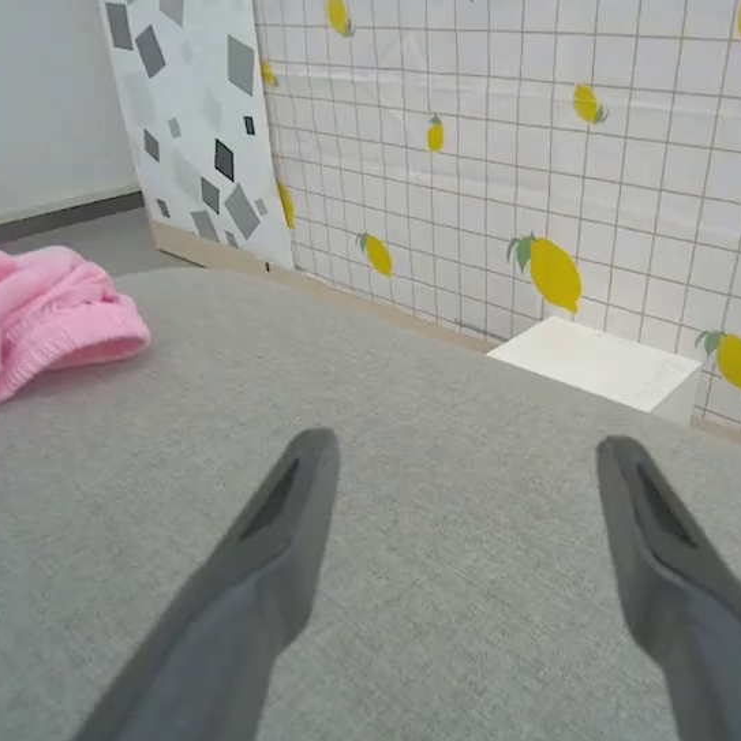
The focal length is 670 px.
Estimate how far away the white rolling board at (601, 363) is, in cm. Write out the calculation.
Actual span: about 22.9 cm
Opposite edges: (518, 335), (694, 394)
Apparent span = sqrt((694 - 518)^2 + (394 - 335)^2) = 186 px
Distance = focal length * actual span / apparent span = 670 * 22.9 / 186 = 82.5 cm
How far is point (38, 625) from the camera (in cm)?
20.3
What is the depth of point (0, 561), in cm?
22.8
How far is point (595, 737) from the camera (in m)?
0.171
